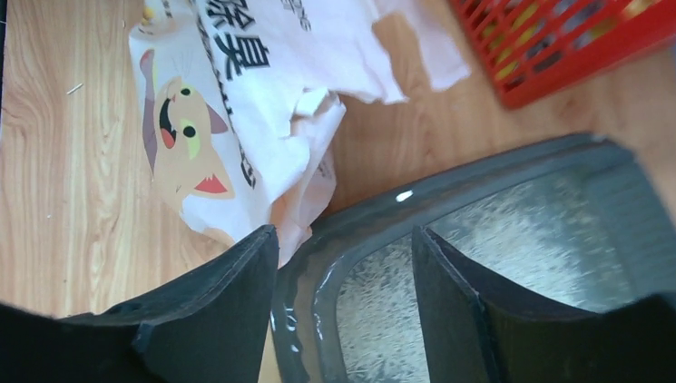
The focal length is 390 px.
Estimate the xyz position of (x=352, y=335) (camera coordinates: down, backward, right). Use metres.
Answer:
(0.123, -0.334, 0.013)

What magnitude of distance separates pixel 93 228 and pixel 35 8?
0.679 feet

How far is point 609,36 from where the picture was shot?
25.5 cm

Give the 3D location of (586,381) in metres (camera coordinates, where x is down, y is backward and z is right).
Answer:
(0.023, -0.047, 0.031)

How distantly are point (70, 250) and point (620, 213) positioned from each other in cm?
45.7

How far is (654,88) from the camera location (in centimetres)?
44.6

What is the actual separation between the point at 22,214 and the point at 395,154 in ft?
1.055

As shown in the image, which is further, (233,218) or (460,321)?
(233,218)

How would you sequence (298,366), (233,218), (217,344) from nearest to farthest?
1. (217,344)
2. (233,218)
3. (298,366)

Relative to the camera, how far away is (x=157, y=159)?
26.5 centimetres

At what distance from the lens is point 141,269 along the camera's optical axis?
1.059ft

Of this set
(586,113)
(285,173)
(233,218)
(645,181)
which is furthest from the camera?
(586,113)

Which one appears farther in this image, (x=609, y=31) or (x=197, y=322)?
(x=609, y=31)

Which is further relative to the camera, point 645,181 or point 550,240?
point 550,240

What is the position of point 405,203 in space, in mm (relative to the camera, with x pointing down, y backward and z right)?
(9, -292, 50)

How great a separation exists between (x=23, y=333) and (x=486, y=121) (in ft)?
1.368

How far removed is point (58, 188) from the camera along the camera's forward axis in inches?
12.76

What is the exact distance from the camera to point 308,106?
0.594 ft

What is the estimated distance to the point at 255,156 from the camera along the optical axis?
6.93 inches

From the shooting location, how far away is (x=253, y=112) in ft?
0.586

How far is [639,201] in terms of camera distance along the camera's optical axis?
326mm

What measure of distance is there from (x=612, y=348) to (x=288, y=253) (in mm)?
169

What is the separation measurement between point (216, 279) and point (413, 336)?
287mm
